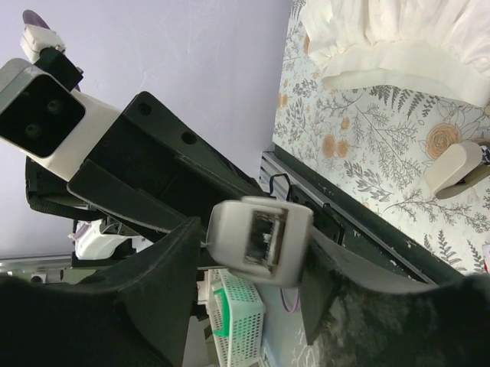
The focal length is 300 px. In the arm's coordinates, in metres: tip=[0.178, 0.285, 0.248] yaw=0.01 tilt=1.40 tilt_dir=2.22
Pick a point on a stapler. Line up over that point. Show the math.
Stapler: at (462, 166)
Where the gripper would land: right of the picture
Error right in the picture ≈ -0.045 m
Error up in the picture ≈ 0.039 m
Picture right, in the arm's axes = (cos(yaw), sin(yaw)) = (cos(0.01), sin(0.01)) = (1.000, 0.010)
Picture up, in the arm's axes = (-sin(yaw), cos(yaw)) = (-0.010, 1.000)
Move = error right * picture right + error up * picture up = -0.045 * (1.000, 0.010) + 0.039 * (-0.010, 1.000) = (-0.045, 0.039) m
New position = tip + move = (0.178, 0.285) + (-0.045, 0.039) = (0.133, 0.324) m
Distance to move = sqrt((-0.045)^2 + 0.039^2) = 0.060 m
Lined up already (within 0.02 m)? 0.060 >= 0.02, so no
